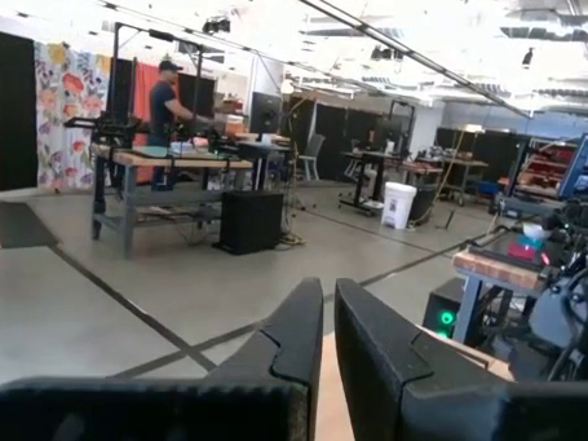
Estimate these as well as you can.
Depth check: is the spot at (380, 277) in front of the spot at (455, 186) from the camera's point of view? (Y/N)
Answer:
Y.
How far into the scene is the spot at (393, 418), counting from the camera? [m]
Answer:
0.06
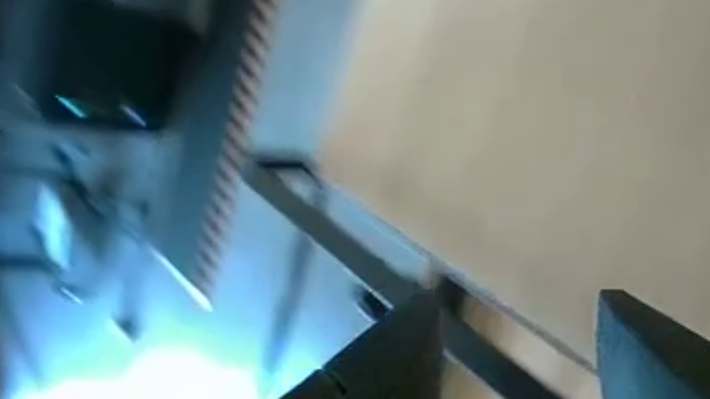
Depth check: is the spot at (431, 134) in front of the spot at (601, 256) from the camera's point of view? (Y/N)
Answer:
N.
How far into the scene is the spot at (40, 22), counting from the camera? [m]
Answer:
2.53
